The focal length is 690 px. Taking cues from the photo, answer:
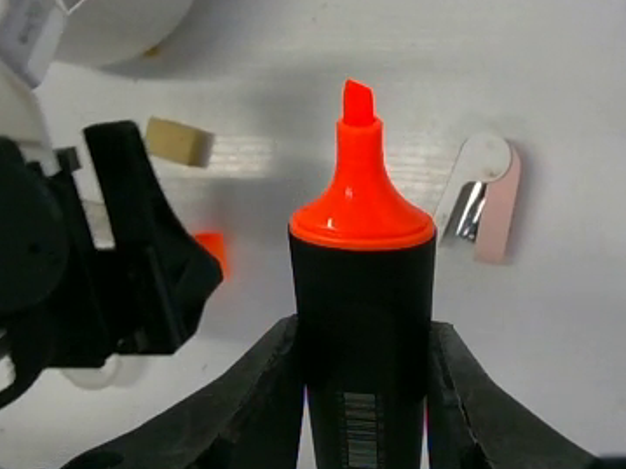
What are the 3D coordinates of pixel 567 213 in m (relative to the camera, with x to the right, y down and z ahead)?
(0.135, -0.011, 0.351)

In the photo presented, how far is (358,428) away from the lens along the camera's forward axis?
14.3 centimetres

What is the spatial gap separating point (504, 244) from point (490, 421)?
267mm

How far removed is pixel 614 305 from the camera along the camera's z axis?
34.4 cm

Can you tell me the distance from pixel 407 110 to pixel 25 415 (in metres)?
0.321

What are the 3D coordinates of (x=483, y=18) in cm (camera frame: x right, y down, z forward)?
(9.2, -11.7, 36.4)

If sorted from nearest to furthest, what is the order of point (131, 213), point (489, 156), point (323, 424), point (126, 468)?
point (126, 468) → point (323, 424) → point (131, 213) → point (489, 156)

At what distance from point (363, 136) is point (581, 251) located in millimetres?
269

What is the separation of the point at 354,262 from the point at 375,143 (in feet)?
0.071

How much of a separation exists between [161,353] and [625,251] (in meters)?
0.235

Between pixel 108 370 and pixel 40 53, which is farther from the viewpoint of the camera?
pixel 108 370

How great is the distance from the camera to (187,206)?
0.427 meters

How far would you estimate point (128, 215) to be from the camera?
0.963 ft

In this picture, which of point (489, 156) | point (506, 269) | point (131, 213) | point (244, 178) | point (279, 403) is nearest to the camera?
point (279, 403)

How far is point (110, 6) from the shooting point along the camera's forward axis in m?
0.350

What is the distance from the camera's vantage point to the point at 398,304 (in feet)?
0.419

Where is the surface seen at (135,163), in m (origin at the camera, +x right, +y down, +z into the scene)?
(-0.071, -0.029, 0.285)

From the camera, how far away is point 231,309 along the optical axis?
1.376 ft

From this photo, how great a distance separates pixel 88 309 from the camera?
280 mm

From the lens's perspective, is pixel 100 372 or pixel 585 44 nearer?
pixel 585 44

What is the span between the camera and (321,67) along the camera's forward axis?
39.6cm

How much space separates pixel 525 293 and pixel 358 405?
0.244 metres

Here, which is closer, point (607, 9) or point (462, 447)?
point (462, 447)
